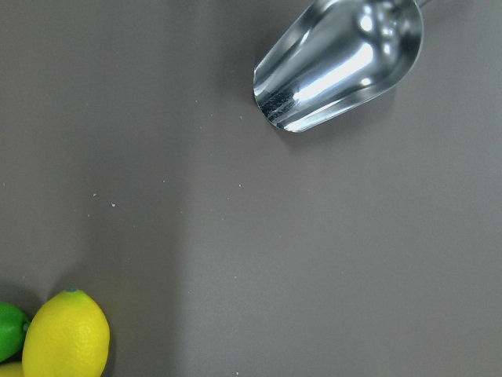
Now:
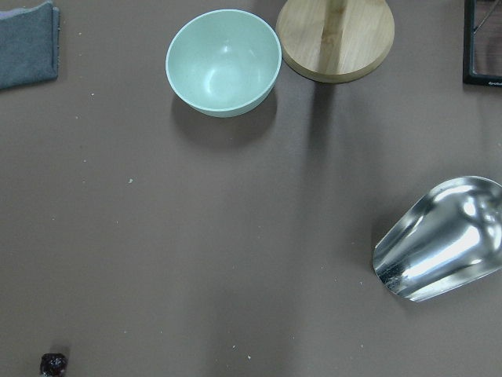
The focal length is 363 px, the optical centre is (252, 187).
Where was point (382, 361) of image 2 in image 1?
[261, 200]
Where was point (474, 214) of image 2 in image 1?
[370, 28]
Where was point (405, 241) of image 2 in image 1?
[290, 62]
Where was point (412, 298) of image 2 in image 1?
[295, 129]
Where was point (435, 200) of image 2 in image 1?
[324, 10]
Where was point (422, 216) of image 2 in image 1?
[309, 30]
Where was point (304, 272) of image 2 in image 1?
[175, 107]
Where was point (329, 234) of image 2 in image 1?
[205, 60]
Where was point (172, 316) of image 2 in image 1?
[14, 167]
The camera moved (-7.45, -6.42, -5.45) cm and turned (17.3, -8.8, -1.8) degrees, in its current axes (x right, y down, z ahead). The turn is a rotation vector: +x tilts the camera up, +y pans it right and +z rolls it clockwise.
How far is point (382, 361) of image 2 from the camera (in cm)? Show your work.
In image 1: (261, 200)
Lens distortion: small
Without the rotation = (261, 200) rotated by (-17.3, 8.8, 1.8) degrees = (318, 317)
Parallax in x = 318 - 382 = -64 px
Pixels from centre = 318 - 252 = 66 px
Depth = (focal length * move right - pixels from centre * move ahead) / parallax = (363 * (-7.45) - 66 * (-5.45)) / (-64) = (-2704.35 - (-359.7)) / (-64) = -2344.65 / (-64) = 36.6 cm
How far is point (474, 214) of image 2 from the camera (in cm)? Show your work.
In image 1: (370, 28)
Lens distortion: small
Without the rotation = (370, 28) rotated by (-17.3, 8.8, 1.8) degrees = (426, 145)
Parallax in y = 145 - 214 = -69 px
Pixels from centre = 145 - 187 = -42 px
Depth = (focal length * move down - pixels from centre * move ahead) / parallax = (363 * (-6.42) - (-42) * (-5.45)) / (-69) = (-2330.46 - 228.9) / (-69) = -2559.36 / (-69) = 37.1 cm
